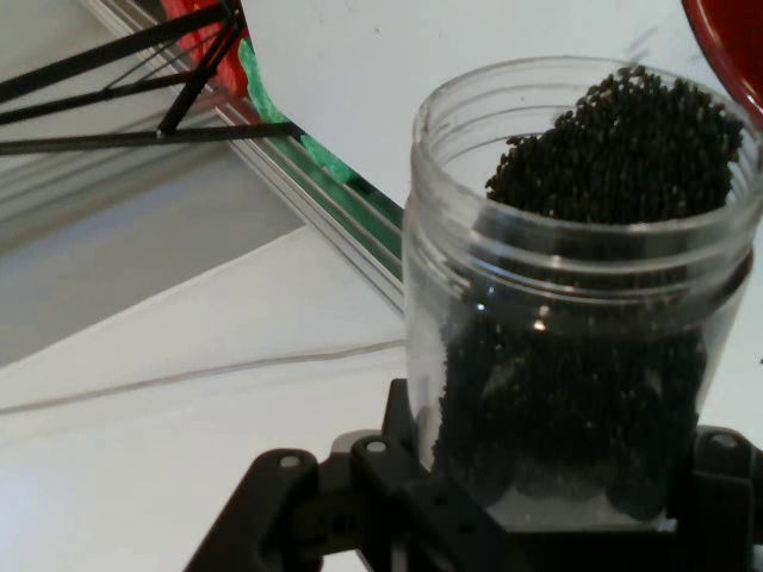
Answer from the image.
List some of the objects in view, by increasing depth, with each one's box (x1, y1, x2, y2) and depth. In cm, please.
black metal stand: [0, 0, 302, 156]; 85.1 cm
green cloth: [238, 39, 358, 184]; 99.3 cm
red cloth: [161, 0, 248, 97]; 106.1 cm

